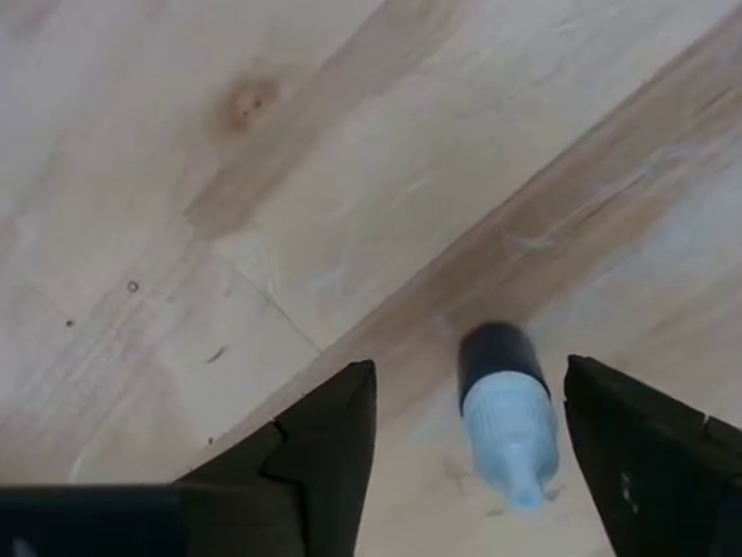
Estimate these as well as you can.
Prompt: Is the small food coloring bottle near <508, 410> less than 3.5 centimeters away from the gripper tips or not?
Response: Yes.

